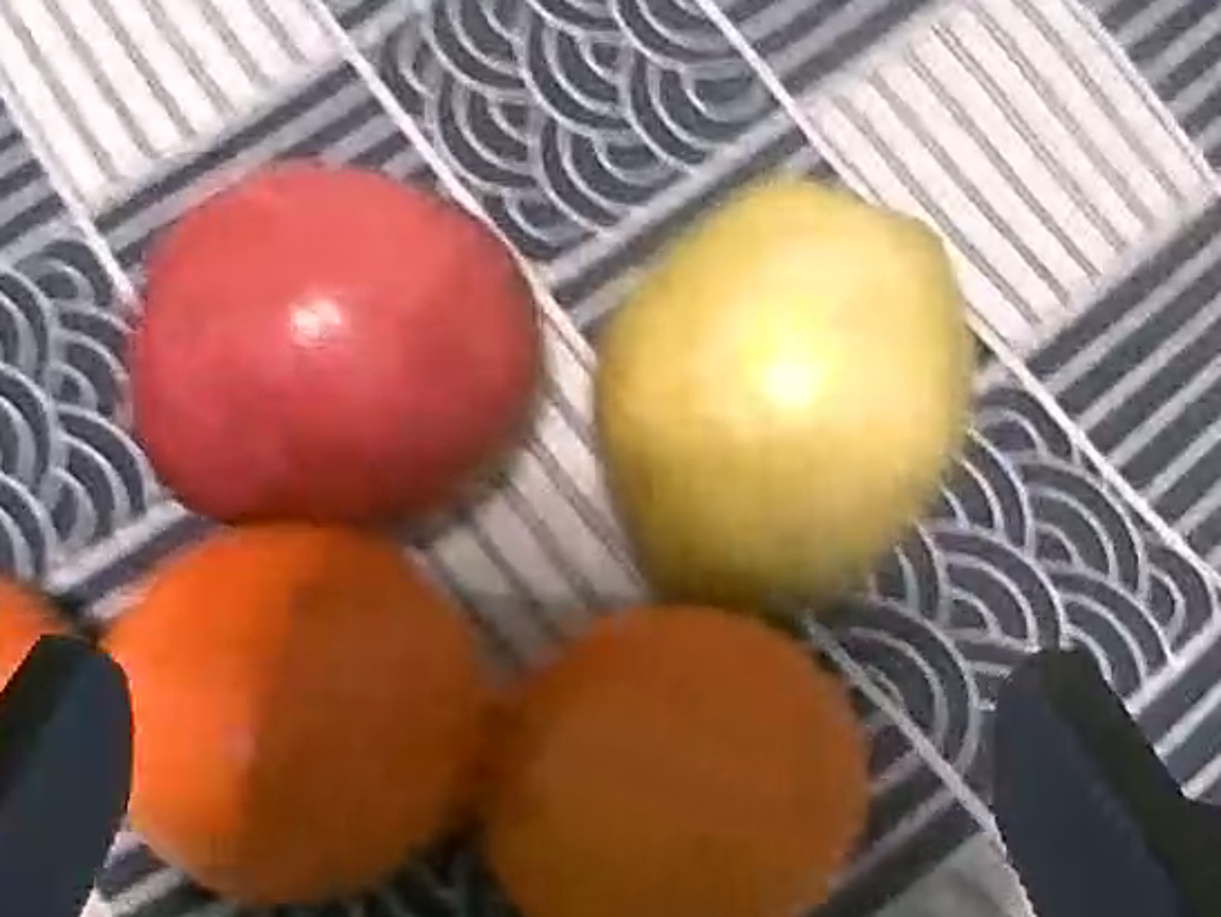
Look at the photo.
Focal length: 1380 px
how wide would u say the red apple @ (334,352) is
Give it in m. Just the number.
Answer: 0.069
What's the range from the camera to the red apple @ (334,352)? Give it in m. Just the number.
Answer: 0.222
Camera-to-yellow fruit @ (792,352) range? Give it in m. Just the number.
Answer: 0.226
